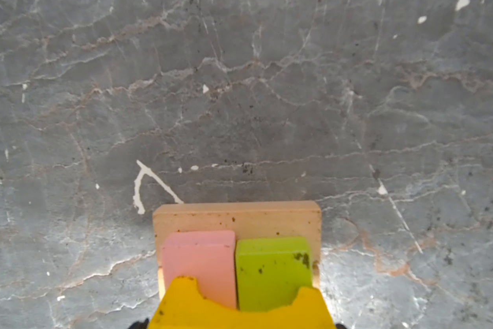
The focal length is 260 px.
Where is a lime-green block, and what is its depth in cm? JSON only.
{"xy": [272, 261], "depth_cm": 10.3}
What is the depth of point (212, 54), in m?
0.118
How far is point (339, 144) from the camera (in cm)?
12.2
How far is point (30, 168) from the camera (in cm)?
13.4
